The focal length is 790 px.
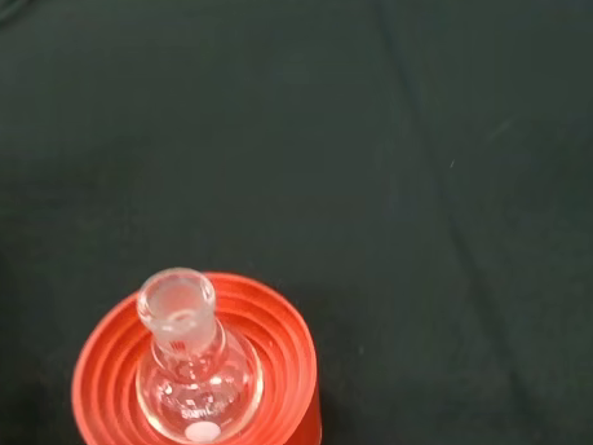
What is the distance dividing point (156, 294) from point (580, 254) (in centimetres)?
22.3

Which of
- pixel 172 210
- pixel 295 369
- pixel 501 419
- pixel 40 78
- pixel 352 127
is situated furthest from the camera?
pixel 40 78

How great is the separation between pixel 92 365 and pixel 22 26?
315 millimetres

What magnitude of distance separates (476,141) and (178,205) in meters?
0.169

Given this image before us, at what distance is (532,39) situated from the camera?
501 millimetres

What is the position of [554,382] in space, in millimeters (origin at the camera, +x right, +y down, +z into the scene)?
(113, 70, 345)

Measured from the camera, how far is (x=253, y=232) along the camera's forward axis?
410mm

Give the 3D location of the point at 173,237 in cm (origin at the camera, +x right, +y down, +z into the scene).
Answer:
(-6.4, 0.8, 41.0)

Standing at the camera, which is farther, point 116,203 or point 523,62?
point 523,62

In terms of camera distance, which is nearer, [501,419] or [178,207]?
[501,419]

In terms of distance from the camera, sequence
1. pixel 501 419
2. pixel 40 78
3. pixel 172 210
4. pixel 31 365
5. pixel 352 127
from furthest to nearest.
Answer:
1. pixel 40 78
2. pixel 352 127
3. pixel 172 210
4. pixel 31 365
5. pixel 501 419

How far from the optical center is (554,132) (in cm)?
44.7

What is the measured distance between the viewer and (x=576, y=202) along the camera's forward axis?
412mm

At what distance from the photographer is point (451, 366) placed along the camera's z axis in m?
0.352

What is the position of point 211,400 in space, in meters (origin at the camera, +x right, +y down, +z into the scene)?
(-0.032, 0.066, 0.291)

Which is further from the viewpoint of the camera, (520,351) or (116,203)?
(116,203)

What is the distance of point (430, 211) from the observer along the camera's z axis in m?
0.414

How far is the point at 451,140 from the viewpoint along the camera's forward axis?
44.7cm

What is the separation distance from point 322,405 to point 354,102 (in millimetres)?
200

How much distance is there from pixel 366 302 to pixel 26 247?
179 millimetres

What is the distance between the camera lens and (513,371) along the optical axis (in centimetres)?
34.9

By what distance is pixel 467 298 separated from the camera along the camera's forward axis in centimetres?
37.6

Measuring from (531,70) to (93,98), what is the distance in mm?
265
